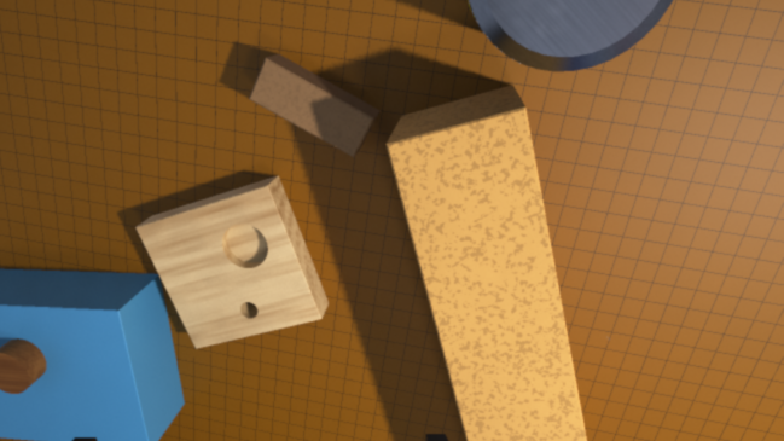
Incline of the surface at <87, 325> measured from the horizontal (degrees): 0
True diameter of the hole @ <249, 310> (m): 0.010
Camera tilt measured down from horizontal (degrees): 70
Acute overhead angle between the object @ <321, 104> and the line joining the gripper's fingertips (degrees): 28
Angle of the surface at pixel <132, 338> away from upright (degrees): 1
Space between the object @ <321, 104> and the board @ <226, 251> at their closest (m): 0.036
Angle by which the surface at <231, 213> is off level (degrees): 0
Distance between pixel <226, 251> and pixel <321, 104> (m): 0.099
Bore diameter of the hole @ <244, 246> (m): 0.026
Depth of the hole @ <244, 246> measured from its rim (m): 0.008
